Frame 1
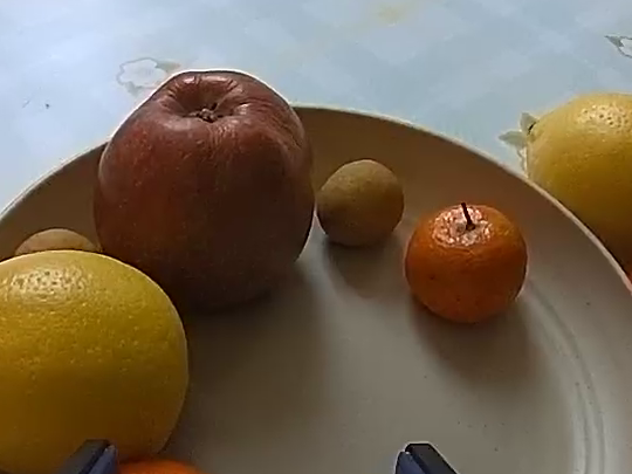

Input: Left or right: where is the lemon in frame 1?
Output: left
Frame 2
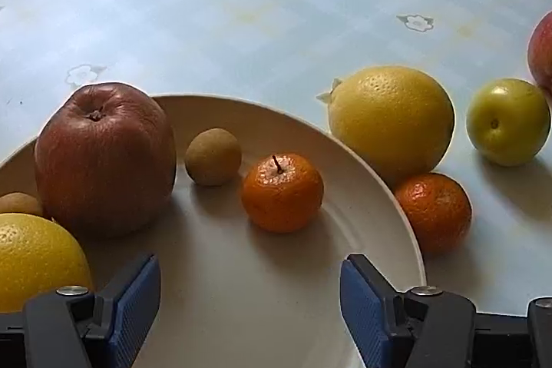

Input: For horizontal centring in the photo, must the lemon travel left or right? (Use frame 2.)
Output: left
